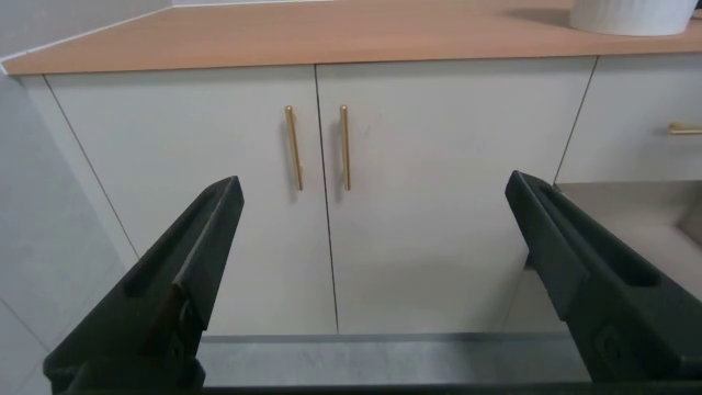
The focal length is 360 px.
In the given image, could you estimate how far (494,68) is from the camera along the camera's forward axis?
1.555 ft

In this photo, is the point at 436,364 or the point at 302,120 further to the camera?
the point at 436,364

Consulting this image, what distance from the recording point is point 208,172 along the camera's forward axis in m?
0.569

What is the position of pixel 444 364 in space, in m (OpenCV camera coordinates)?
(0.228, 0.390, 0.866)

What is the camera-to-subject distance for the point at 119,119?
0.518 m

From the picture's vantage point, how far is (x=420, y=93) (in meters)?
0.494

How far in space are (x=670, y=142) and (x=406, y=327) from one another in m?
0.591

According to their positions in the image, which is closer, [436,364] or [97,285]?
[97,285]

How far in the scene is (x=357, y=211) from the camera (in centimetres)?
61.7

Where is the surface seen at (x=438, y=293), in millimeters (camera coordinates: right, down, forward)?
(182, 187, 748)

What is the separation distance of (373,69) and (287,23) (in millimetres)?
266

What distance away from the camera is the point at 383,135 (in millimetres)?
531

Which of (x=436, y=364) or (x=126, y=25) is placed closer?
(x=126, y=25)

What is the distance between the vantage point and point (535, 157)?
0.555 metres

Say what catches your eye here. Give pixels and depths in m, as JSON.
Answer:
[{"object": "cabinet doors", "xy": [314, 143], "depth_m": 0.538}]

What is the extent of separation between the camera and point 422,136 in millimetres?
533

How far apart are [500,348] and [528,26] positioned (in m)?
0.725

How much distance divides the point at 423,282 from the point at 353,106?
0.397m
